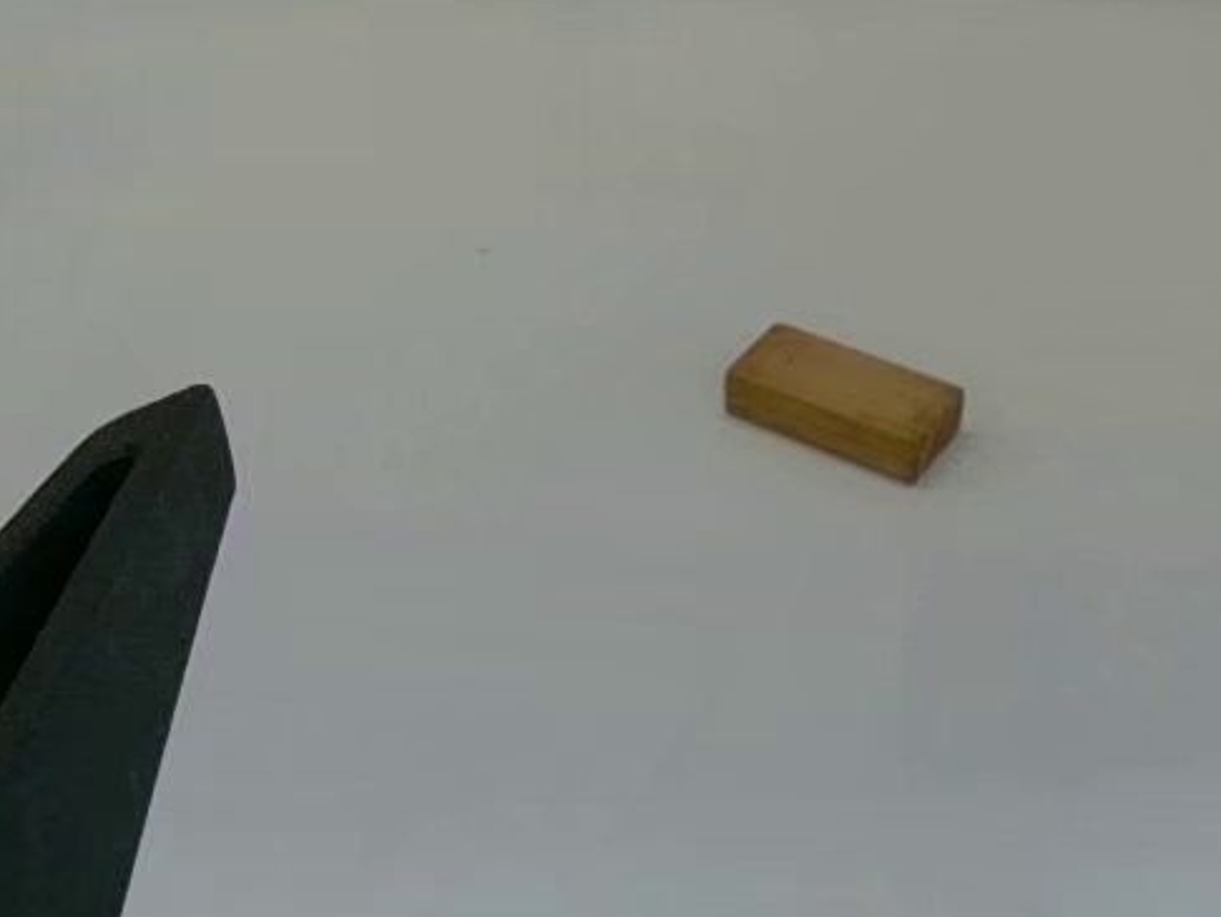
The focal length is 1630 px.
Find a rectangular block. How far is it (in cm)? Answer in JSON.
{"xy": [847, 400], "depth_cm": 43.1}
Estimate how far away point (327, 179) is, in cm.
56.5
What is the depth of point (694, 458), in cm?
43.8
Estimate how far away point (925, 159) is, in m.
0.572
